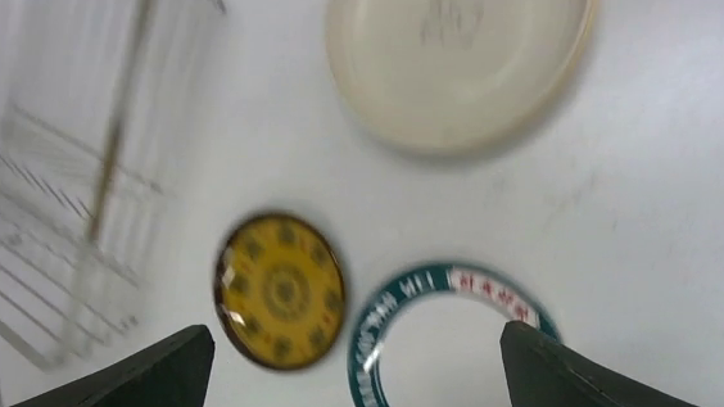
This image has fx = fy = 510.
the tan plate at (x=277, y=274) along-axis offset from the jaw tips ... 9 inches
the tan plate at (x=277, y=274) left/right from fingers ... 3 inches to the left
